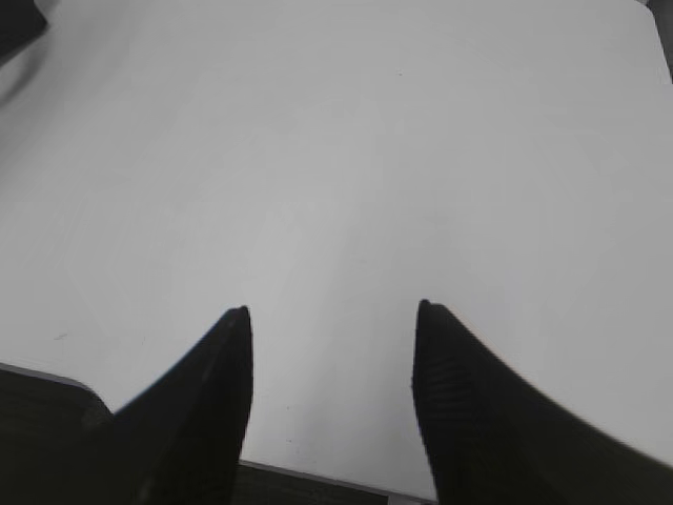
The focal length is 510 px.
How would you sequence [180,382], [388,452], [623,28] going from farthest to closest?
[623,28], [388,452], [180,382]

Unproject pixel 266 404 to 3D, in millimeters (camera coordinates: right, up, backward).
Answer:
(-46, -110, -333)

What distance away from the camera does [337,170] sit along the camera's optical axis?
1.475 ft

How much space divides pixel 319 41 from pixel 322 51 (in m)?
0.016

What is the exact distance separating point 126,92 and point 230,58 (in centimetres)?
10.7

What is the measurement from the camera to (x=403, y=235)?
415 mm

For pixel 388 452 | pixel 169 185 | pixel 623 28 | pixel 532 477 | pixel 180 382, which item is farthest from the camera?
pixel 623 28

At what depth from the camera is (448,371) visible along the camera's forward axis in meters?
0.095

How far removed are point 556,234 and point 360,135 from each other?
190mm

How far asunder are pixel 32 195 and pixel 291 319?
9.17 inches

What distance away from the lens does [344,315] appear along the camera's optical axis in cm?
37.2

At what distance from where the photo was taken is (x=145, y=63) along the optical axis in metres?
0.511

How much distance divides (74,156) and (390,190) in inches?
10.58

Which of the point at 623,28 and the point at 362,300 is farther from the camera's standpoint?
the point at 623,28

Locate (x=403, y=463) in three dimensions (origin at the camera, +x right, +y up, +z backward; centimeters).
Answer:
(4.0, -14.1, -31.9)

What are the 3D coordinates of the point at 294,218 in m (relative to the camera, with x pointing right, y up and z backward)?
(-0.036, 0.012, -0.417)

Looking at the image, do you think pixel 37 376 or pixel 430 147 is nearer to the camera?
pixel 37 376

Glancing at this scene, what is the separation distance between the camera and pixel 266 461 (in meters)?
0.314

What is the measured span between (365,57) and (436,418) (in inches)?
19.36

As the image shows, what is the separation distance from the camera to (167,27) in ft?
1.794

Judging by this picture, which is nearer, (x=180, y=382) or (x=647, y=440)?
(x=180, y=382)

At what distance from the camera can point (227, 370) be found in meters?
0.093

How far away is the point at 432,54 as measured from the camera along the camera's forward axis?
0.553 metres
